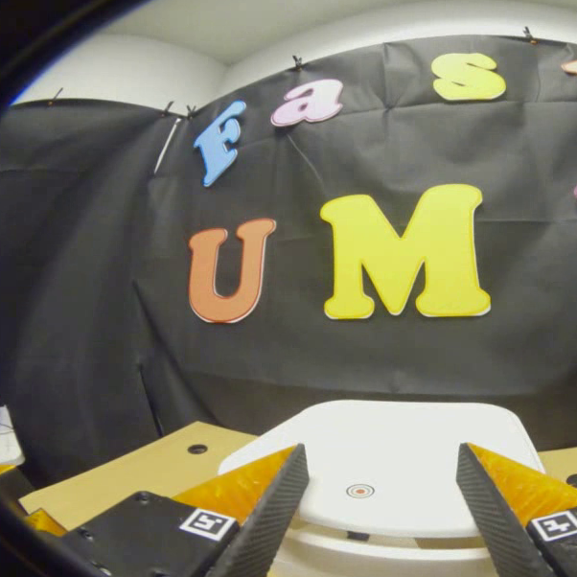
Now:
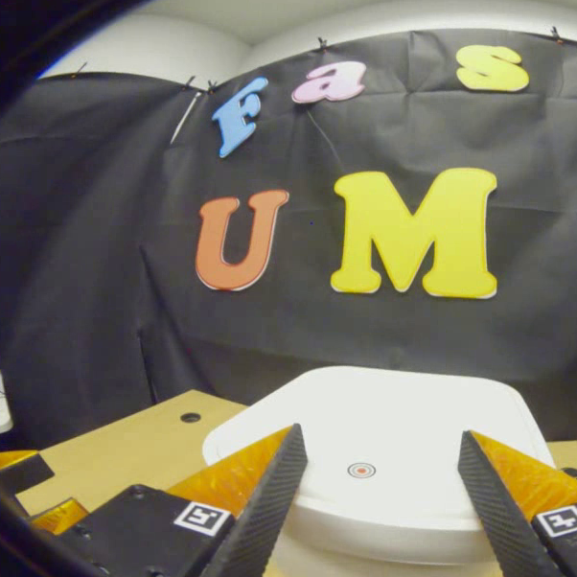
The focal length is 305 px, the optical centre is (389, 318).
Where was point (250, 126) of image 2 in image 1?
[232, 152]
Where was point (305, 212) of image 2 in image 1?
[293, 240]
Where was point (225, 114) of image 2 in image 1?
[206, 141]
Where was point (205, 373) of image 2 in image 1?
[209, 406]
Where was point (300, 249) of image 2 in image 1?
[291, 277]
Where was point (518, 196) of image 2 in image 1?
[504, 208]
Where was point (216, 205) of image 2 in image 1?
[204, 236]
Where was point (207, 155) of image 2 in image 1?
[192, 185]
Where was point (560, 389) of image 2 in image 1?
[562, 400]
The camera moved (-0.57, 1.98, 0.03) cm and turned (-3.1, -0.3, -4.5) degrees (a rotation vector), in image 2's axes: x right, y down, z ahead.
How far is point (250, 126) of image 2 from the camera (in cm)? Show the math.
Same point in image 1: (232, 152)
Lens distortion: too large to triangulate
Depth by eye ≈ 66.4 cm
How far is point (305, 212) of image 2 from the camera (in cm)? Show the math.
Same point in image 1: (293, 240)
Lens distortion: too large to triangulate
Depth by eye ≈ 63.9 cm
